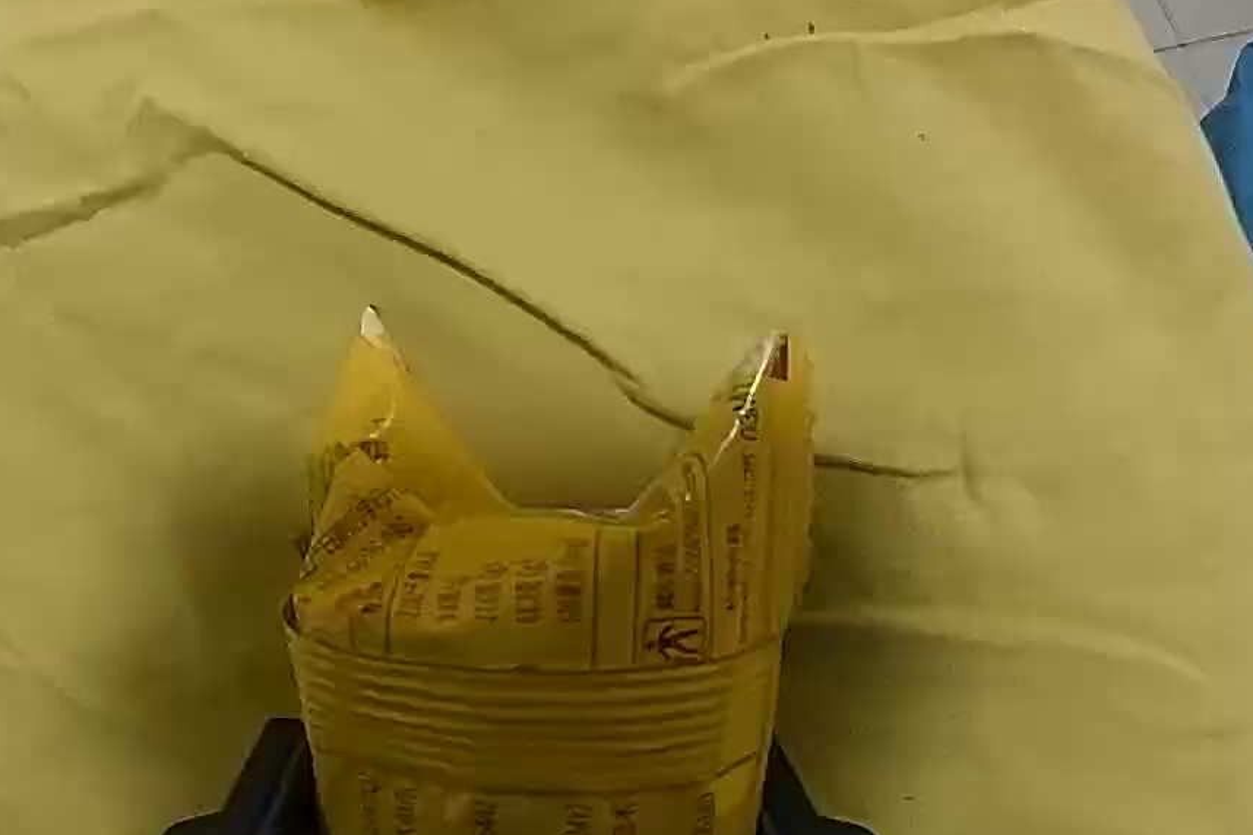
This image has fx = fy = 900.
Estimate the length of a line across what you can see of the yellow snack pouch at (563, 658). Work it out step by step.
Physical size ≈ 5.0 cm
Endpoints: (283, 618), (778, 689)
Apparent size = √((778 - 283)² + (689 - 618)²) = 500 px
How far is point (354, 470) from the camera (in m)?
0.092
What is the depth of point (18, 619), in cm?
12.9
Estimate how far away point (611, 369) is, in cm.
11.1
